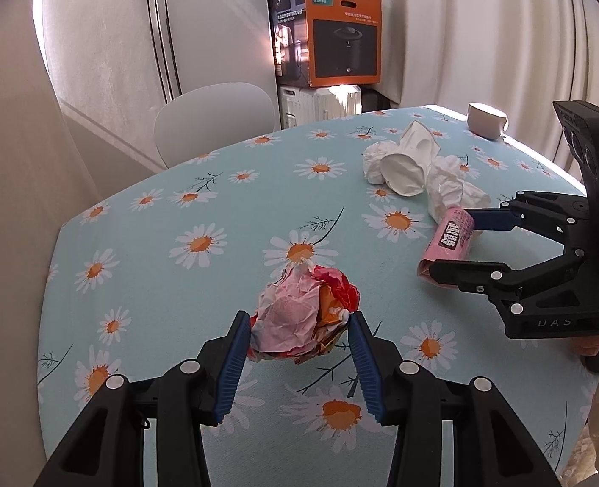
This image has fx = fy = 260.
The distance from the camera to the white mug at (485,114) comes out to four hundred fourteen millimetres.
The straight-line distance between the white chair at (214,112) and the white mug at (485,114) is seven hundred thirty-nine millimetres.
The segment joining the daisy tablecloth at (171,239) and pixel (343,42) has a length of one thousand ninety-four millimetres.
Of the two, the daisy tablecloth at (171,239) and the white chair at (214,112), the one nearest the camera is the daisy tablecloth.
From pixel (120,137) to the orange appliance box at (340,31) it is one thousand sixteen millimetres.
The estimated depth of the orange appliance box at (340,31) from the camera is eight hundred fifteen millimetres.
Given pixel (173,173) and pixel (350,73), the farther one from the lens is pixel (350,73).
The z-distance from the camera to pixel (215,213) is two hundred seventy-six millimetres.
